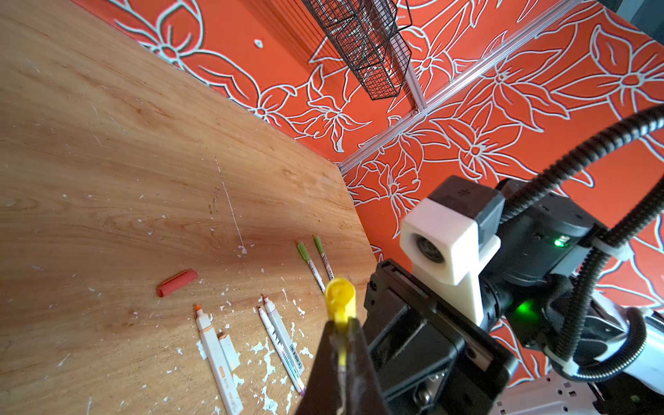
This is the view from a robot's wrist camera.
<question>From the camera's perspective, should a hand pushing the pale grey cap @ (x=229, y=346) sideways away from the gripper start on its left or right side?</question>
<answer>right</answer>
<question>Would shoving the pale grey cap @ (x=229, y=346) rightward bring it closer to the middle of the picture?</question>
<answer>yes</answer>
<question>When packing items in order from the camera's right side to its left side, would the gripper be packed before the orange-red cap @ (x=177, y=282)?</question>
<answer>yes</answer>
<question>If the gripper's lateral error is its position minus the orange-red cap @ (x=177, y=282)'s, with leftward positive in the camera view, is that error positive or negative?</question>
<answer>negative</answer>
